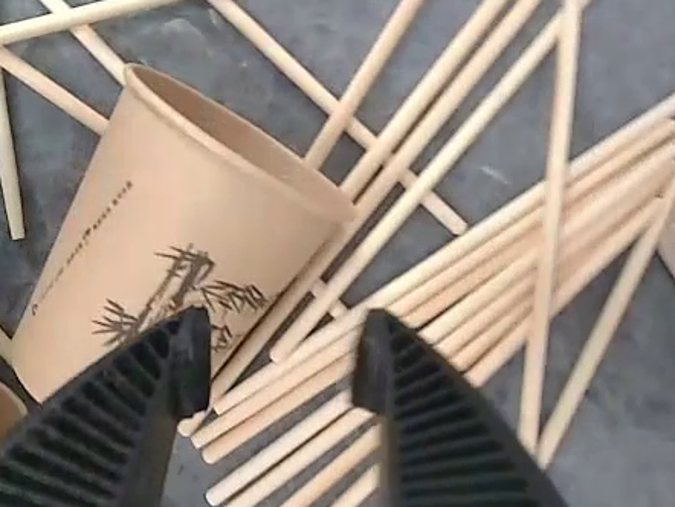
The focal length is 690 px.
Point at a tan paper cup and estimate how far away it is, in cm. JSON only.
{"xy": [194, 211], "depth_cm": 16.1}
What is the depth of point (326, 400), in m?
0.235
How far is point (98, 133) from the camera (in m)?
0.233
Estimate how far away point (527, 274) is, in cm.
23.4
